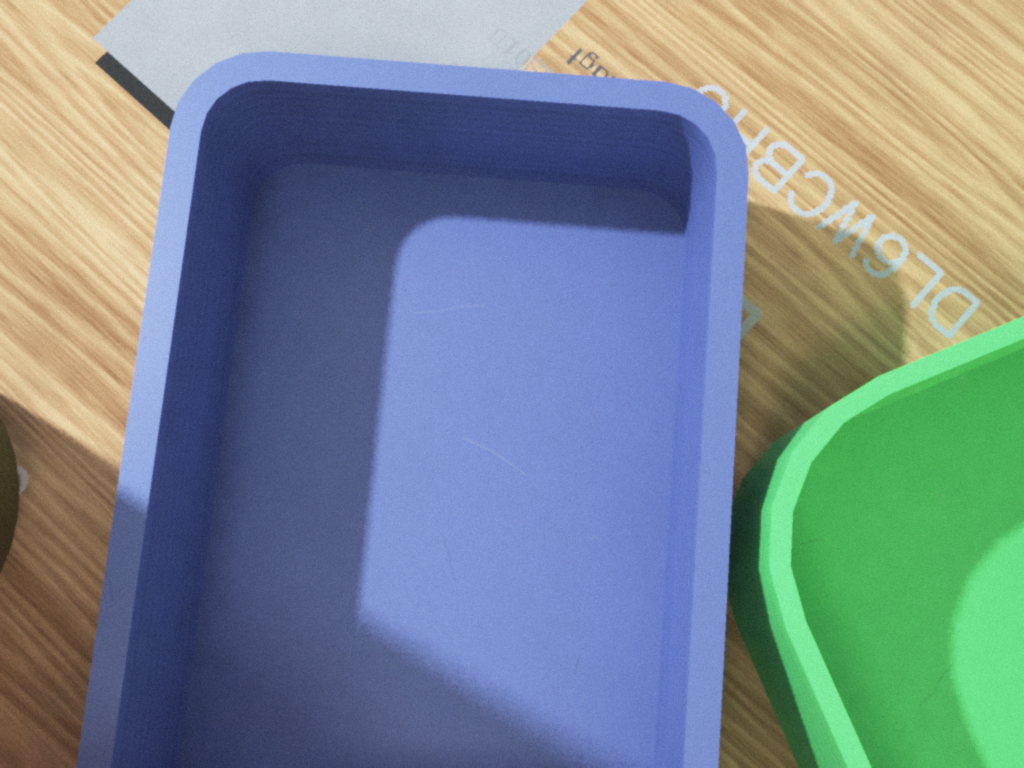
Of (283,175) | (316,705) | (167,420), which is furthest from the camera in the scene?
(283,175)

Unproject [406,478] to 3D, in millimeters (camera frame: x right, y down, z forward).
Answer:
(-23, 21, 255)

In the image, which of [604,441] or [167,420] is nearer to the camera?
[167,420]

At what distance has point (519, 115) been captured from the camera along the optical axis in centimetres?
23.2

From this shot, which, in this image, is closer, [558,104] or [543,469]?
[558,104]

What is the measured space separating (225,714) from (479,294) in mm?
105

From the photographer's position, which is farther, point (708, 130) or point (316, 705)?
point (316, 705)

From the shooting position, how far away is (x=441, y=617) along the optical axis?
250 millimetres

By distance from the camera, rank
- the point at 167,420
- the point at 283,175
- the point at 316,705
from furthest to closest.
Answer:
1. the point at 283,175
2. the point at 316,705
3. the point at 167,420

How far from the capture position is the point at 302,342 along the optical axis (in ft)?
0.856

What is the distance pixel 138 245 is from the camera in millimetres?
269

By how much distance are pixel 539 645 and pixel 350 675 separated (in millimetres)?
40

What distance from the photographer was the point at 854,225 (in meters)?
0.268

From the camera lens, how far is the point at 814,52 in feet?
0.906

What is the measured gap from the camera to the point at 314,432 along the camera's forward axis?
0.257 metres

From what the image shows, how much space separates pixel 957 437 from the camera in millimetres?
256

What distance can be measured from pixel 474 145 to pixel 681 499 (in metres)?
0.086

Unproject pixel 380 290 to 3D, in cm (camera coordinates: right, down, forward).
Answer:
(-2.9, -2.1, 26.3)

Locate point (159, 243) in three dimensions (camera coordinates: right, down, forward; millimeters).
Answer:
(-66, -26, 220)

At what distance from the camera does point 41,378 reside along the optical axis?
26.3 centimetres

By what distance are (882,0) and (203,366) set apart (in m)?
0.178

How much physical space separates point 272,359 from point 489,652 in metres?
0.080

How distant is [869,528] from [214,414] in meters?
0.142
